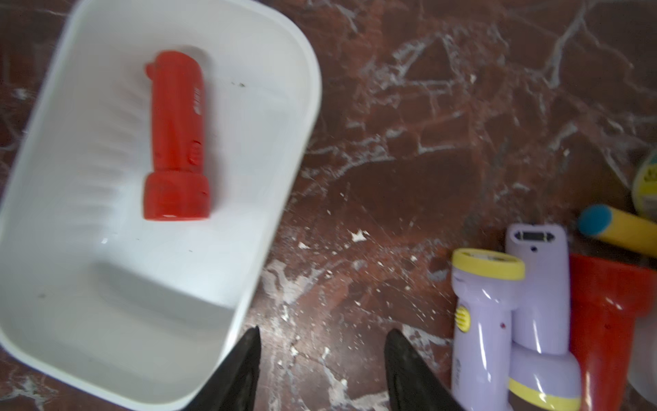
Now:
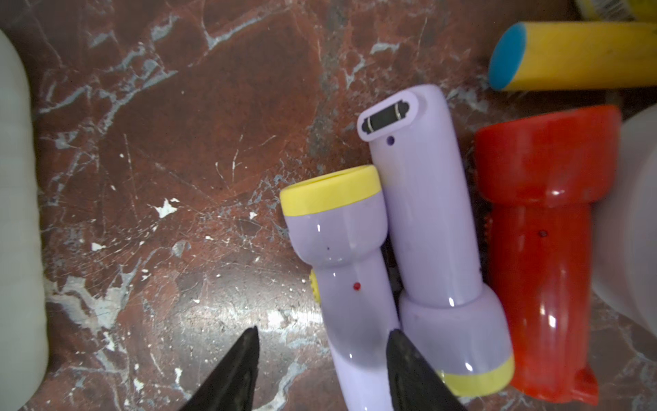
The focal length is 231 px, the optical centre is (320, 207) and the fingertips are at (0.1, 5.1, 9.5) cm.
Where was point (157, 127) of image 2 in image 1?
[371, 185]
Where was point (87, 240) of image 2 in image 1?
[297, 239]
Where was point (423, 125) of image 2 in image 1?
[556, 248]
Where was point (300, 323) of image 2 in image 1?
[423, 340]
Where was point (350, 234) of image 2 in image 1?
[504, 296]
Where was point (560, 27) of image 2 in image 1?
[629, 217]
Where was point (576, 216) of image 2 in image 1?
[626, 323]
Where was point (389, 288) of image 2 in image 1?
[510, 333]
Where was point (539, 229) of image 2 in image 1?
[606, 323]
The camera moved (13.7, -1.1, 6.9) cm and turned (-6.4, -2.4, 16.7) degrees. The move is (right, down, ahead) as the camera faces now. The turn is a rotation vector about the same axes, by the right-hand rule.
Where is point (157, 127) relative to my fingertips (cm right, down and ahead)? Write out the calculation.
In image 1: (371, 185)
Lens distortion: small
With the camera's turn undone = (371, 185) rotated by (6.4, 2.4, -16.7) degrees = (370, 143)
Parallax in x = 370 - 157 = 213 px
Pixels from centre = 370 - 320 = 50 px
Depth = (focal length * move right - pixels from centre * move ahead) / parallax = (231 * 13.7 - 50 * 6.9) / 213 = (3164.7 - 345) / 213 = 2819.7 / 213 = 13.2 cm
Right of the camera ≈ -9.3 cm
Down from the camera ≈ -4.3 cm
From the fingertips = (right, down, depth) - fingertips = (-9.3, -4.3, 13.2) - (0.1, 5.1, 9.5) = (-9.4, -9.4, 3.7) cm
If I closed now, would that point be between the fingertips? no
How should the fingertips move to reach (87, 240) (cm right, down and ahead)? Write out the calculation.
In image 1: (297, 239)
Lens distortion: small
With the camera's turn undone = (297, 239) rotated by (6.4, 2.4, -16.7) degrees = (313, 217)
Parallax in x = 313 - 87 = 226 px
Pixels from centre = 313 - 320 = -7 px
Depth = (focal length * move right - pixels from centre * move ahead) / parallax = (231 * 13.7 - (-7) * 6.9) / 226 = (3164.7 - (-48.3)) / 226 = 3213 / 226 = 14.2 cm
Right of the camera = (x - centre x) * depth / focal length = (87 - 320) * 14.2 / 231 = -14.3 cm
Down from the camera = (y - centre y) * depth / focal length = (240 - 207) * 14.2 / 231 = 2.0 cm
From the fingertips = (right, down, depth) - fingertips = (-14.3, 2.0, 14.2) - (0.1, 5.1, 9.5) = (-14.4, -3.1, 4.7) cm
If I closed now, would that point be between the fingertips? no
